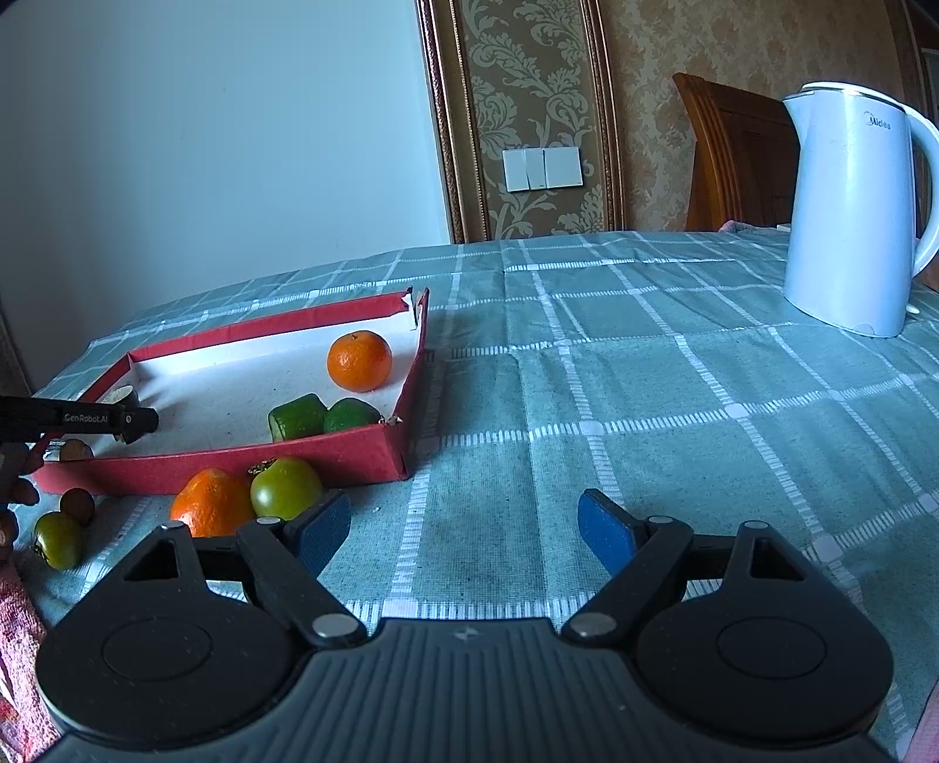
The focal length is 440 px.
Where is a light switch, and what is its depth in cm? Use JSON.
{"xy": [562, 162], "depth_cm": 82.8}
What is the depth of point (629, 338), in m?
0.314
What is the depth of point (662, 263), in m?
0.477
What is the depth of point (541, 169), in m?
0.826
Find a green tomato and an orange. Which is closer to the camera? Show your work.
Green tomato: pixel (288, 486), depth ≈ 17.7 cm
Orange: pixel (360, 356), depth ≈ 27.6 cm
Comparison: 17.7 < 27.6
Closer: green tomato
